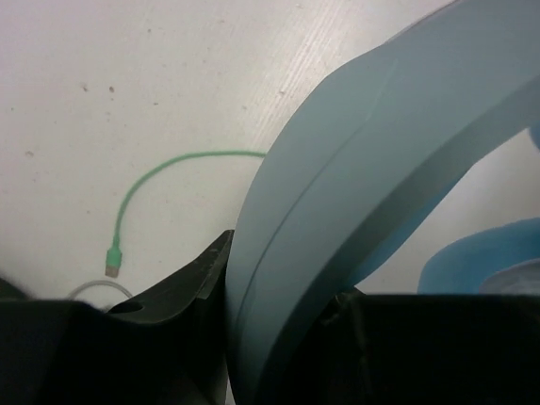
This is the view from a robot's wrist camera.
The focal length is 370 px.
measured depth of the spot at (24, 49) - 37 cm.
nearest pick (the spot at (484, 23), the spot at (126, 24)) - The spot at (484, 23).
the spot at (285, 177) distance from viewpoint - 8 cm.
